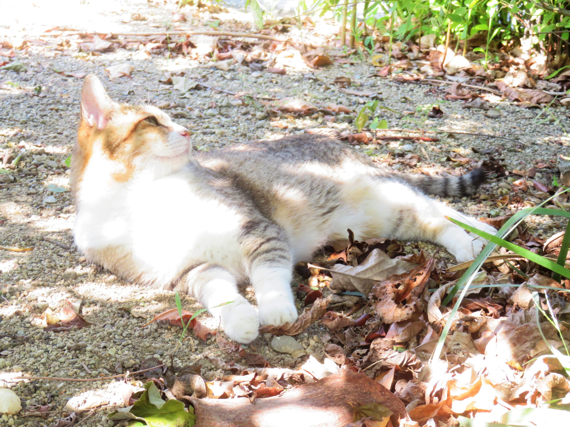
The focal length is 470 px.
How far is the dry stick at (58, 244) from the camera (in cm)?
313.1
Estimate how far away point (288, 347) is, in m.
2.279
